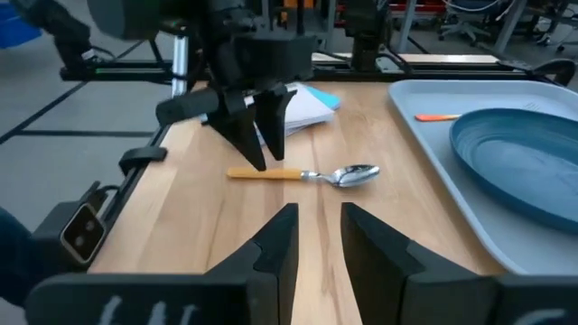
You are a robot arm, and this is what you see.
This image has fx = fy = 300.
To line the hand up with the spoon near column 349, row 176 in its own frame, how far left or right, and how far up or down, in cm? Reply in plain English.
To line the gripper up with the spoon near column 349, row 176 in its own frame, it should move 6.1 cm right and 8.1 cm down.

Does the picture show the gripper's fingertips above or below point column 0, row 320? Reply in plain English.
The gripper's fingertips appear above point column 0, row 320 in the picture.

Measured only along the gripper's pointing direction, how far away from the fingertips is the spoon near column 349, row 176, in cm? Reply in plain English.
Projected onto the approach axis, the distance from the fingertips to the spoon near column 349, row 176 comes to 22.9 cm.

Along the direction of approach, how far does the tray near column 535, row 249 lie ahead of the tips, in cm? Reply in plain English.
The approach-axis offset between the TCP and the tray is 14.5 cm.

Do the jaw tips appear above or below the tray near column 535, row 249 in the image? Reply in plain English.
In the image, the jaw tips are above the tray near column 535, row 249.

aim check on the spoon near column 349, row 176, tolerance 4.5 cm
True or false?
False.

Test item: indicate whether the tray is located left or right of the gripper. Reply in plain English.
To reach the tray, the hand has to go right.

